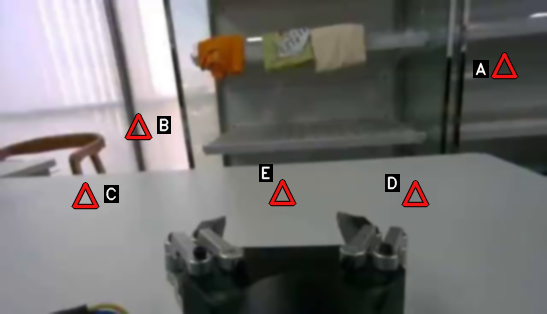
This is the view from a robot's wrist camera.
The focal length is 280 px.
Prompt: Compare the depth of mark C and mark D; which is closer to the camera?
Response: Mark D.

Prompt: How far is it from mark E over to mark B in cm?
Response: 171.6 cm.

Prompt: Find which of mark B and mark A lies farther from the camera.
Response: Mark B.

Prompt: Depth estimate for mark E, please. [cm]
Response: 47.6 cm.

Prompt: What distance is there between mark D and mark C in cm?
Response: 59.0 cm.

